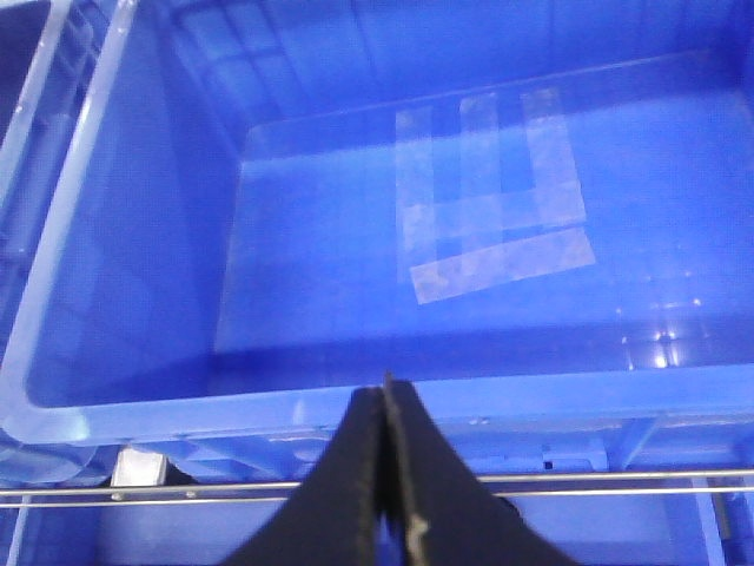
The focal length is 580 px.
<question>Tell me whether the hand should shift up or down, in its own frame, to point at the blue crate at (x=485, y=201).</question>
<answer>down</answer>
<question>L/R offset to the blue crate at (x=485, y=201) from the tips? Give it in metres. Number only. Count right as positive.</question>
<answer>0.080</answer>
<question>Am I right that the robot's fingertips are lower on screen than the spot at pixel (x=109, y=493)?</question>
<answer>no</answer>
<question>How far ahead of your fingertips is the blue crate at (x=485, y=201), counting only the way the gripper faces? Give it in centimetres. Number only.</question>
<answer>33.4</answer>
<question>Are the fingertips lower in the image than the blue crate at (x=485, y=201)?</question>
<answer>yes</answer>
